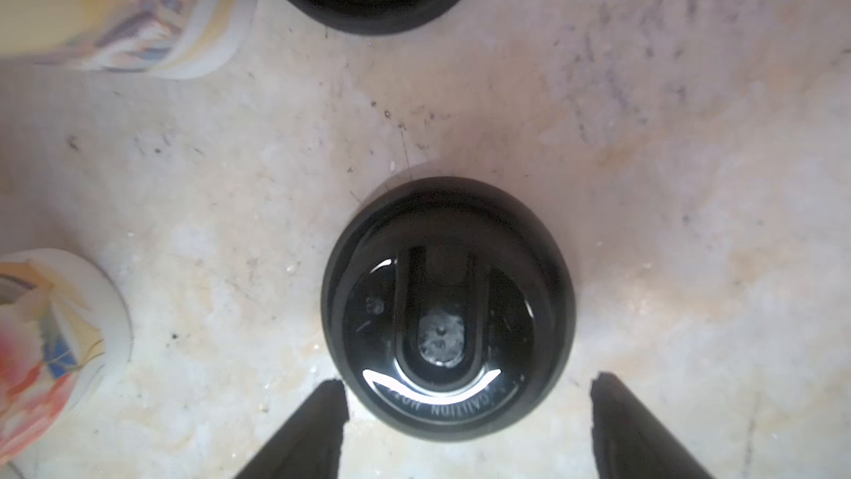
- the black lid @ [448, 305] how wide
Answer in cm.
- 8.0 cm
